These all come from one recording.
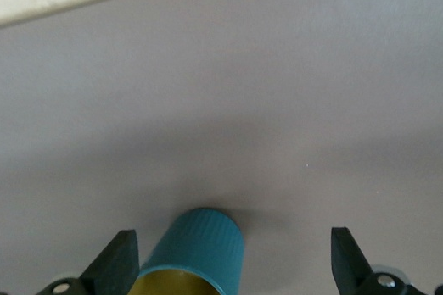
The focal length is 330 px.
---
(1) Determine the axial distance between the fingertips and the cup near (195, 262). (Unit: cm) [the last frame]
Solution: 6.1 cm.
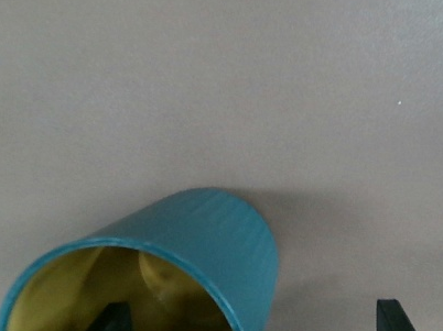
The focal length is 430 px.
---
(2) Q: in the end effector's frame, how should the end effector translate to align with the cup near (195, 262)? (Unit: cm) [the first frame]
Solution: Left: 3.2 cm; down: 5.1 cm.
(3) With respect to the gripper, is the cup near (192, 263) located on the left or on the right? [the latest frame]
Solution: Left.
